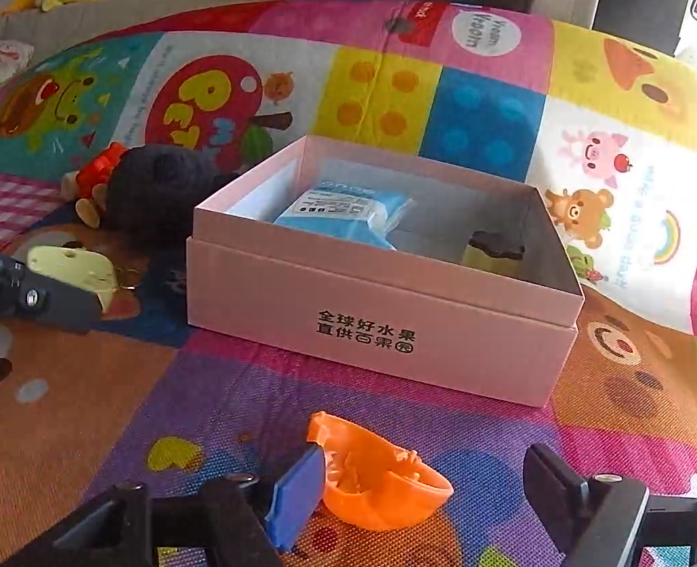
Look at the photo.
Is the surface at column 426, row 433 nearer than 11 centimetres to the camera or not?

no

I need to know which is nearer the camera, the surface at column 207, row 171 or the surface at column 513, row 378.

the surface at column 513, row 378

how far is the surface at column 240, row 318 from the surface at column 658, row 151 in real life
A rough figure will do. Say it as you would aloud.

forty-one centimetres

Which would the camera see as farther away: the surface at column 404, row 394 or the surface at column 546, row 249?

the surface at column 546, row 249

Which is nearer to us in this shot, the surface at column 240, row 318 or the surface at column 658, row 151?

the surface at column 240, row 318

